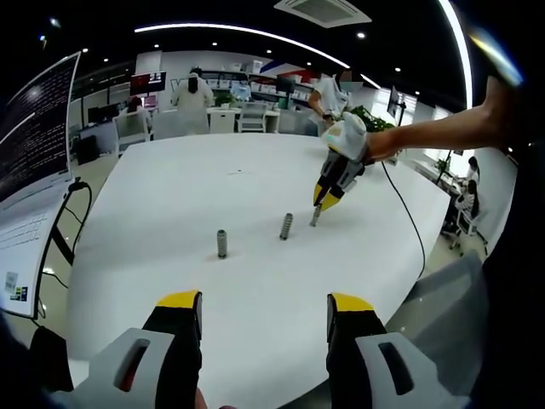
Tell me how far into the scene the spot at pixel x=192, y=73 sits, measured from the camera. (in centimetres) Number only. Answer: 174.5
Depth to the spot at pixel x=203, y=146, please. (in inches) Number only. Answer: 31.4
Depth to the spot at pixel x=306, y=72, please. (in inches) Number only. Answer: 188.5
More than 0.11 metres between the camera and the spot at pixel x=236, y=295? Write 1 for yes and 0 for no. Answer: 1
